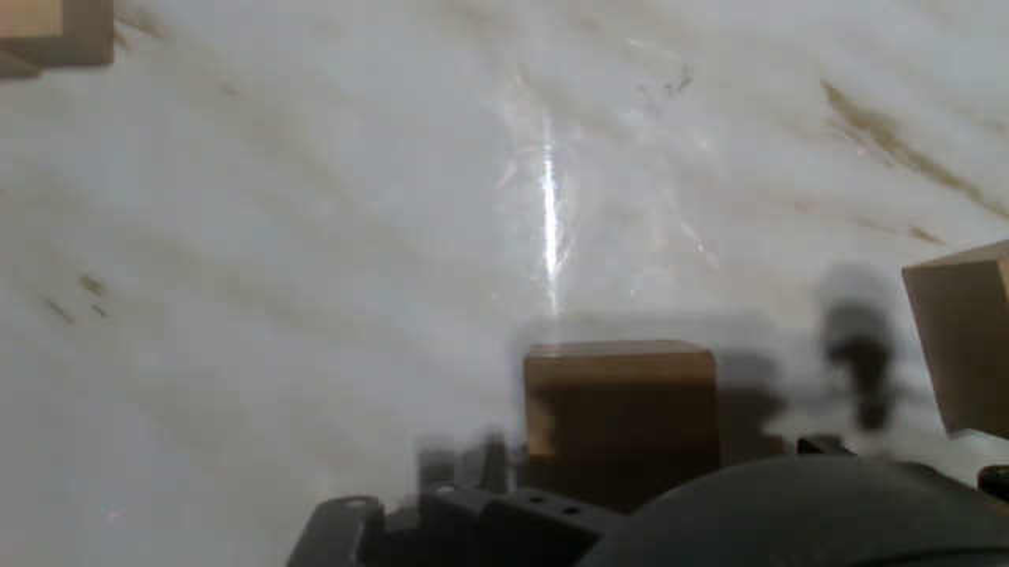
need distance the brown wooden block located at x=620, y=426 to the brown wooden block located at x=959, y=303 Somewhere around 12.1 centimetres.
